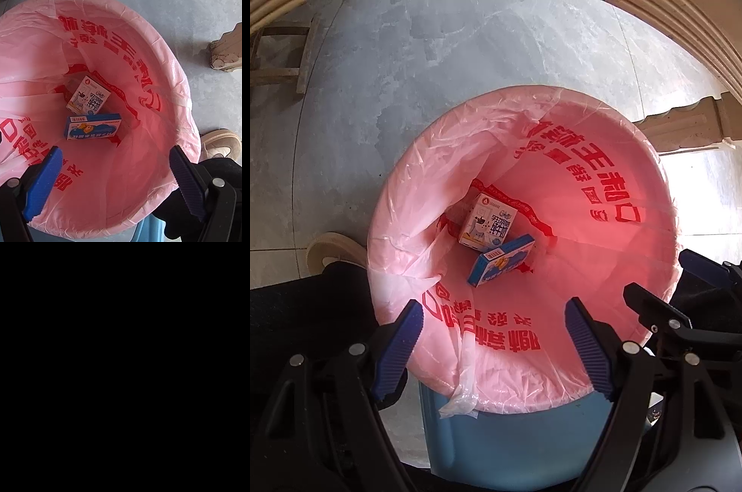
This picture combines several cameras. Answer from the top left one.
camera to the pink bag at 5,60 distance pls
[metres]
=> approx. 0.187 m
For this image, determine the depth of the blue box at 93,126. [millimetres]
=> approx. 340 mm
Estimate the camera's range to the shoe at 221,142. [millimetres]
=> approx. 319 mm
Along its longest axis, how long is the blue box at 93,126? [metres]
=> approx. 0.114 m
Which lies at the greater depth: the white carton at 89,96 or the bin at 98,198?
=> the white carton
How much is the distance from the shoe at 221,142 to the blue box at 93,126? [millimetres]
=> approx. 280 mm
